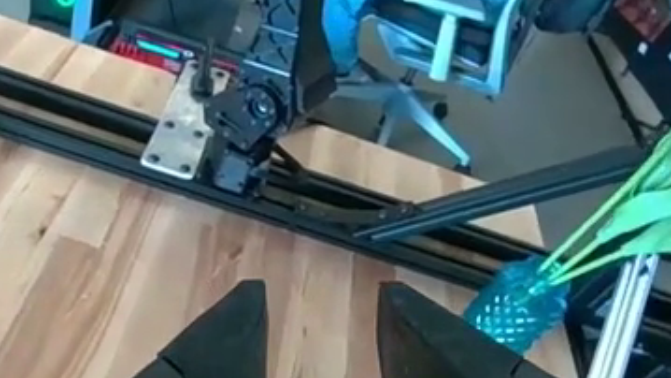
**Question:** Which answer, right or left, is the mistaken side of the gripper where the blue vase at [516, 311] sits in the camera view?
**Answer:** left

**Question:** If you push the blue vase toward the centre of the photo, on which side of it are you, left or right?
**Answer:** right

